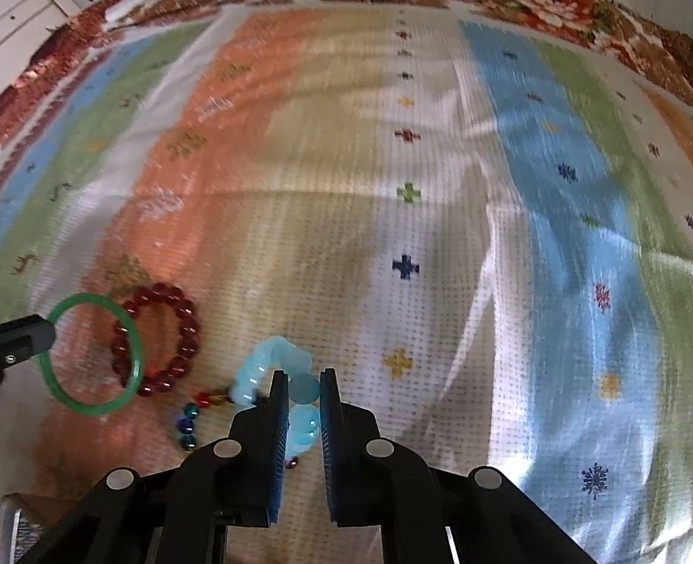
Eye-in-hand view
- Could you tell me how far apart the spot at pixel (267, 272) and the spot at pixel (238, 431) really are? Measure in mm. No need to be exact.
- About 138 millimetres
- Range to the spot at pixel (307, 78)? Measure in mm. No need to be exact.
- About 311 millimetres
- Say whether the spot at pixel (53, 201) sits closer to the lens than the spot at pixel (238, 431) does.
- No
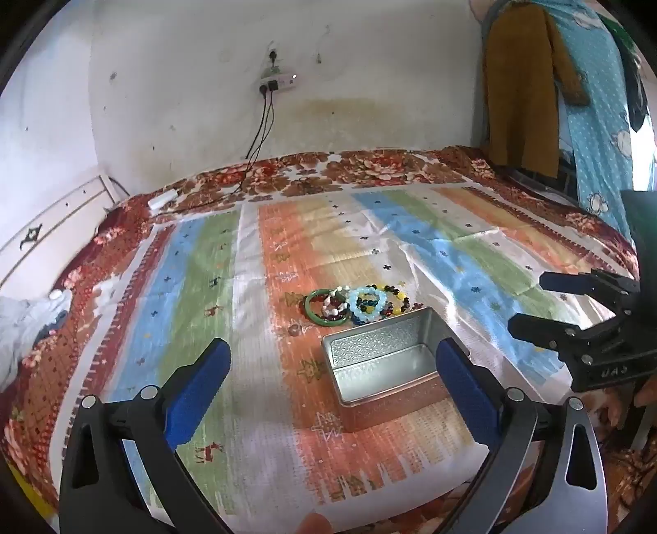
- Could you tell me how far apart the spot at pixel (232, 79) and the spot at pixel (492, 129) really are? Measure in mm. No need to be exact.
- About 1252 millimetres
- Range to the spot at pixel (300, 452)? Measure in mm. No need to be exact.
- About 210 millimetres
- Say whether the spot at pixel (232, 79) sits closer to the lens than the spot at pixel (329, 86) does.
- Yes
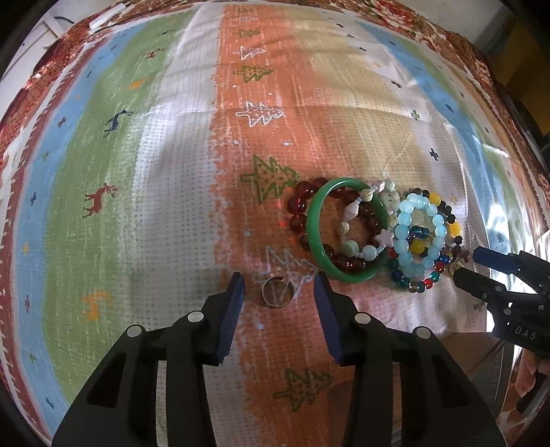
- Could you tell me how far apart the spot at pixel (204, 189) and the spot at pixel (328, 147) really are? Measure in mm. No need to be exact.
- About 106 millimetres
- Range to the spot at pixel (414, 296)? Measure in mm. No need to be exact.
- About 139 millimetres
- Say whether the spot at pixel (185, 327) sits closer to the lens than the spot at pixel (204, 189) does.
- Yes
